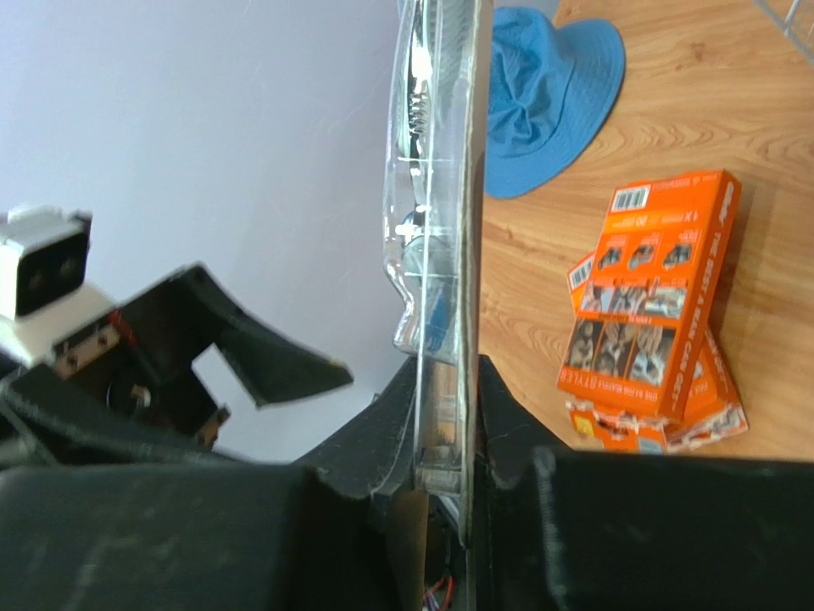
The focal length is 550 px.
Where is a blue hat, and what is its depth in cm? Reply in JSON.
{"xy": [555, 66], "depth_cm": 56.9}
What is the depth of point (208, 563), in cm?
3.1
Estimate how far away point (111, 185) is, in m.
0.635
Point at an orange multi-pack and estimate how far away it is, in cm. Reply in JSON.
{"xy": [657, 261], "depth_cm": 39.0}
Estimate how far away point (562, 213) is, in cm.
58.5
